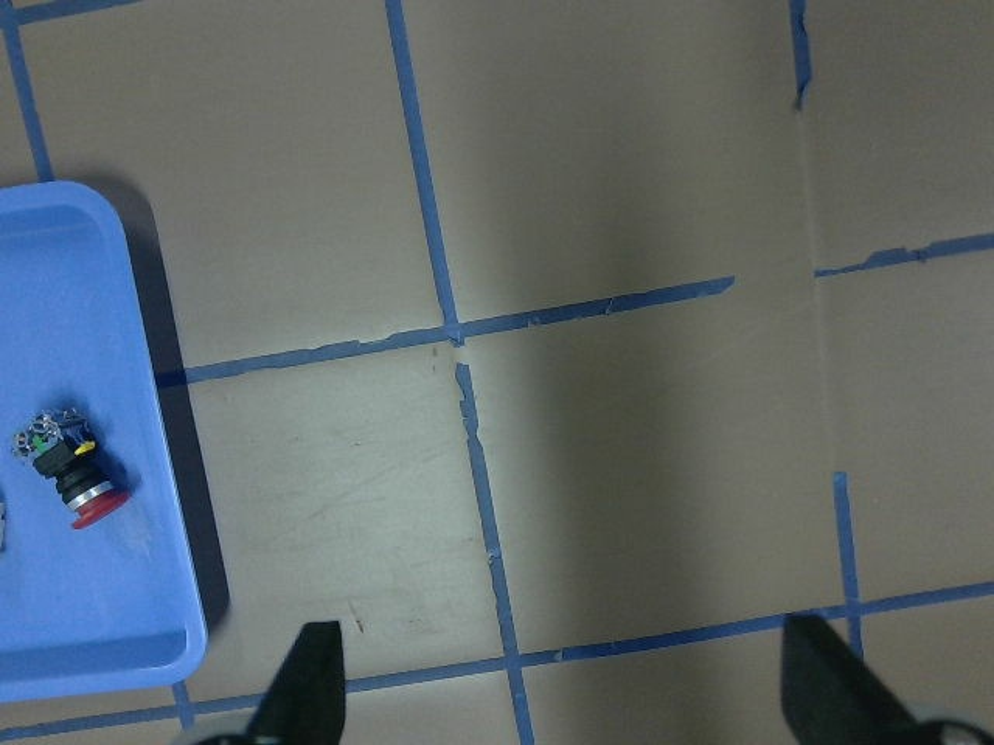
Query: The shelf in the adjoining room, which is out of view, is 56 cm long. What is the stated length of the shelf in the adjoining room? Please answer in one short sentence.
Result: The shelf is stated to be 56 cm long.
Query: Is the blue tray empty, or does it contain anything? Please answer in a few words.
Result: It contains something.
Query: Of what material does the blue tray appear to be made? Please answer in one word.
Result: Plastic
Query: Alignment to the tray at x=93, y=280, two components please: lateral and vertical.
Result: 27.8 centimetres left, 8.6 centimetres up
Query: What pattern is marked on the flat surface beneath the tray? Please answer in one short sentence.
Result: The surface is marked with a grid of blue lines, some of which are broken.
